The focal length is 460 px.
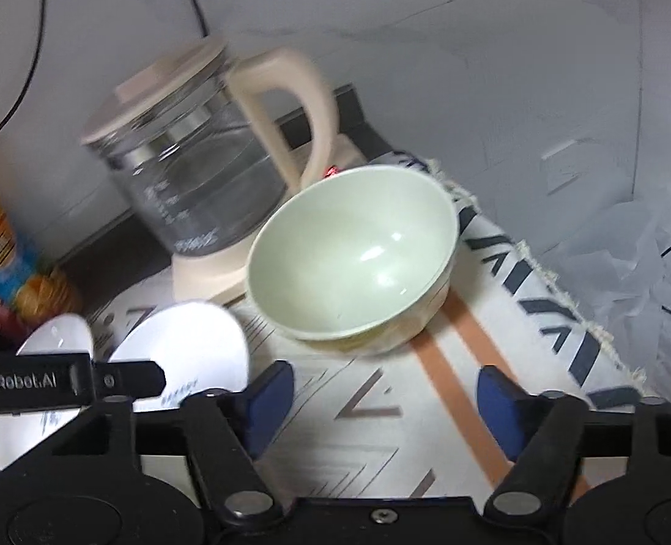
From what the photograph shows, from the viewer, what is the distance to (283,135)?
514 millimetres

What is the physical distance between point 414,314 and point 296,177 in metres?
0.193

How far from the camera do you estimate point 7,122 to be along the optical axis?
15.88 inches

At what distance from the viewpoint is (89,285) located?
20.65 inches

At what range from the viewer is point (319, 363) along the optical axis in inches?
13.21

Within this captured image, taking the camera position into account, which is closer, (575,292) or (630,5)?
(630,5)

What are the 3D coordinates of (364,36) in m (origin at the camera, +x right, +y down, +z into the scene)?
(0.029, -0.282, 0.492)

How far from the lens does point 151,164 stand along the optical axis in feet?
1.054

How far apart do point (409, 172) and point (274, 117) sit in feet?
0.839

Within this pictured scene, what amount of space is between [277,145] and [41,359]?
27.9cm

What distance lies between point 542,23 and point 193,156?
21.13 inches

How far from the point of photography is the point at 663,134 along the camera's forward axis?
68.3cm

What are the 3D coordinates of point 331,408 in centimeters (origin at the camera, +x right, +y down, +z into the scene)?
(-0.4, 9.4, 30.6)

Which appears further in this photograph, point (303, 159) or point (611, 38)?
point (611, 38)

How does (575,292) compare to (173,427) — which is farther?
(575,292)

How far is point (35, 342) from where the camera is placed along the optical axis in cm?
45.8

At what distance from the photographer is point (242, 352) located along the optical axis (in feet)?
1.124

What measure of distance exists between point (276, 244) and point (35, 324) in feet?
1.196

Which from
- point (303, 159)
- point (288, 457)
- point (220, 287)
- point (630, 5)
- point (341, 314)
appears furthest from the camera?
point (630, 5)

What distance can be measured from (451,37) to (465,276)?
366 mm

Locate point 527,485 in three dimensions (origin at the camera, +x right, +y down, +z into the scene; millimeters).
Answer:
(28, 32, 59)

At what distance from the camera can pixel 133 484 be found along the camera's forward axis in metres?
0.058

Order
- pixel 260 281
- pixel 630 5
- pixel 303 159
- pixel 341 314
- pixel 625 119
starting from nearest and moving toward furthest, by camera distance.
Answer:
pixel 260 281 → pixel 341 314 → pixel 303 159 → pixel 630 5 → pixel 625 119
